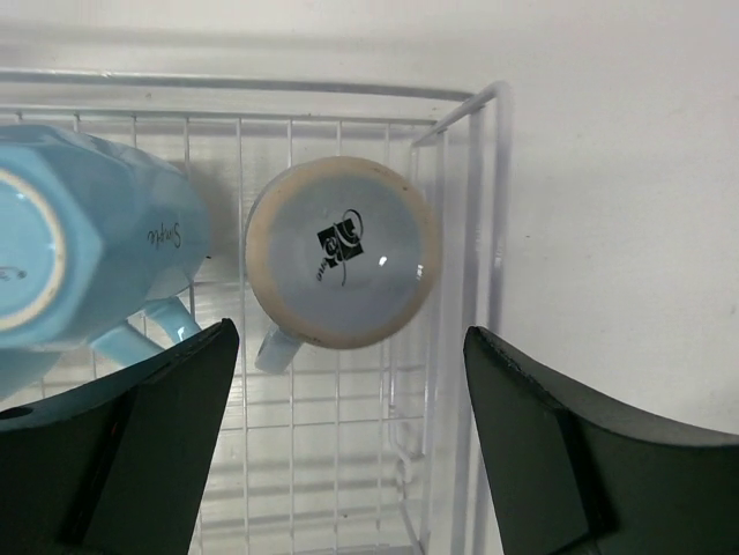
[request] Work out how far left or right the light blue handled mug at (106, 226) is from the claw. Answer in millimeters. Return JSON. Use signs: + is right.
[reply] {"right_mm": -71}
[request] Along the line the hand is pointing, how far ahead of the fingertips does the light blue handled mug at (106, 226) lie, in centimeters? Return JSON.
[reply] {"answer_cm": 1.3}
